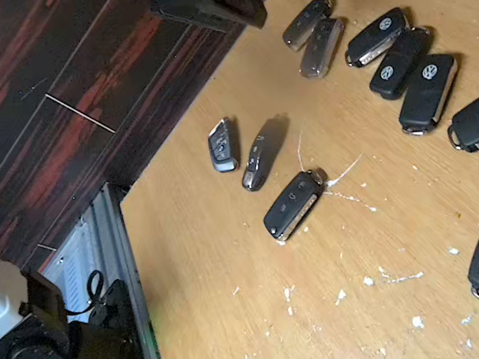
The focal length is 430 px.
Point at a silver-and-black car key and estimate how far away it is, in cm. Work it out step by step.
Location: (428, 91)
Edge pixels: (413, 134), (440, 53)
Apparent span = sqrt((440 - 413)^2 + (134 - 53)^2) = 85 px
Physical span ≈ 6.9 cm
Distance = focal length * physical span / apparent span = 430 * 6.9 / 85 = 34.9 cm
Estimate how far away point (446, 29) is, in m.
0.387
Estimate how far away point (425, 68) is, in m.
0.365
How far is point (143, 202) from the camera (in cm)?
61.9
